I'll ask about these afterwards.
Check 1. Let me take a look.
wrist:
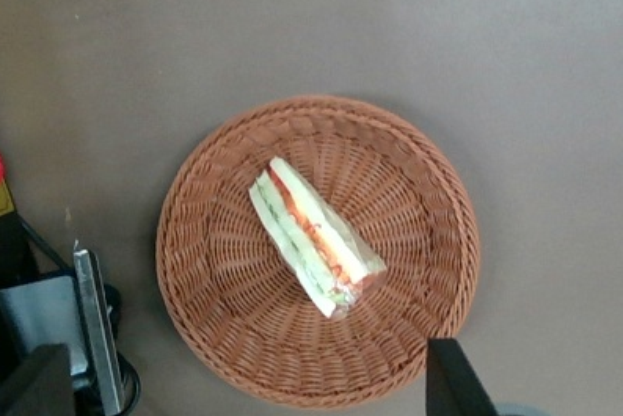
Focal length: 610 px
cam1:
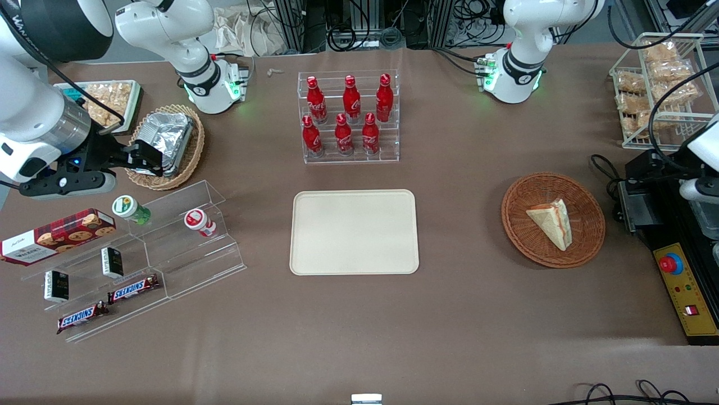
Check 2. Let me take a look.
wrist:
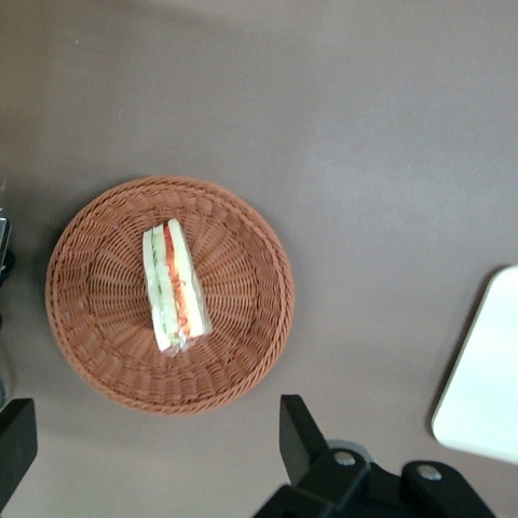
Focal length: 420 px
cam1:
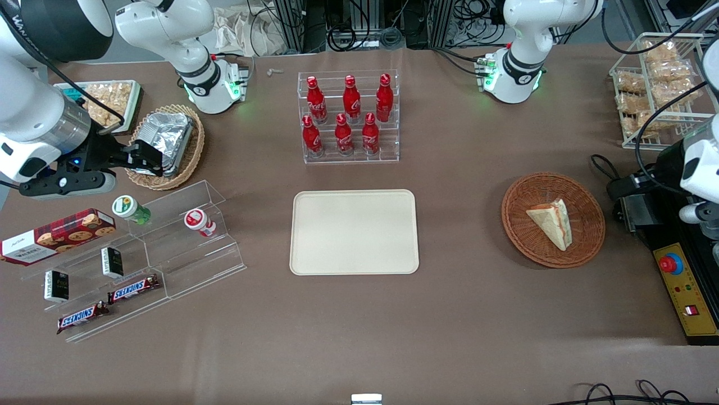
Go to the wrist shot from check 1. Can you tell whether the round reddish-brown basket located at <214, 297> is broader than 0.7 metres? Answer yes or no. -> No
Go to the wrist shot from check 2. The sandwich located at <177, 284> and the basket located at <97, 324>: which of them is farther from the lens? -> The basket
